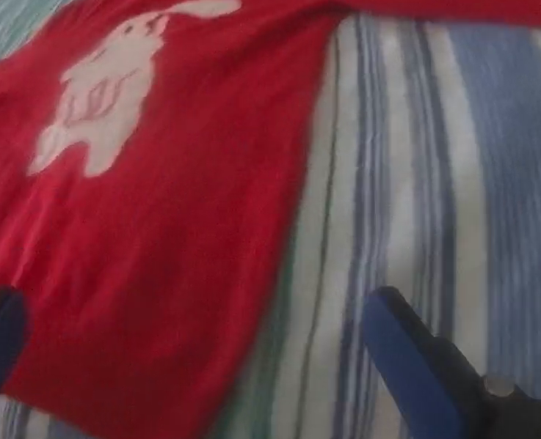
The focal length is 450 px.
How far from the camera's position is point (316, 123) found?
241 millimetres

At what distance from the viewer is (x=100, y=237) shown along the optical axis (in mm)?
244

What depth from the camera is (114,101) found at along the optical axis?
32.2 centimetres

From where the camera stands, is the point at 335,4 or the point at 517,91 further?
the point at 335,4

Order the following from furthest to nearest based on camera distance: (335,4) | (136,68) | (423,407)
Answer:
1. (136,68)
2. (335,4)
3. (423,407)

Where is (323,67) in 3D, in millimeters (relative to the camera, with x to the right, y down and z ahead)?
(34, -90, 262)

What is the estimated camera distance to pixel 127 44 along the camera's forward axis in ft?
1.25

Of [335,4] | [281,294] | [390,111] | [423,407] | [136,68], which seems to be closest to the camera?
[423,407]

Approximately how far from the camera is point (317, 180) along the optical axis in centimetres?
22.1

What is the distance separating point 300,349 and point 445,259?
70 millimetres

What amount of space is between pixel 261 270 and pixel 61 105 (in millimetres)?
268

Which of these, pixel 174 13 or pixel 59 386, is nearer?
pixel 59 386

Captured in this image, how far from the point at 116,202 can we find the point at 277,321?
0.409 feet

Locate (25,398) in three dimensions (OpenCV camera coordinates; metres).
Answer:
(-0.128, 0.102, 0.207)

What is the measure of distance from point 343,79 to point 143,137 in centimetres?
13.2

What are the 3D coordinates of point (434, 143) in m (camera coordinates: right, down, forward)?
(0.080, -0.034, 0.207)

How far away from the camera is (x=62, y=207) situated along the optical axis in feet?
0.89

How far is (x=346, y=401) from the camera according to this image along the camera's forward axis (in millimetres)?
167

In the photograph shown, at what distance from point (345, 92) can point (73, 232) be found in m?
0.18

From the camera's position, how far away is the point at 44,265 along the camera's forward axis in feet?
0.81

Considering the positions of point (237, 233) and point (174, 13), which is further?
point (174, 13)

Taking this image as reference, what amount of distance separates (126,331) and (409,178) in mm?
152

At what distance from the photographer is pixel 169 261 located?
0.22 m
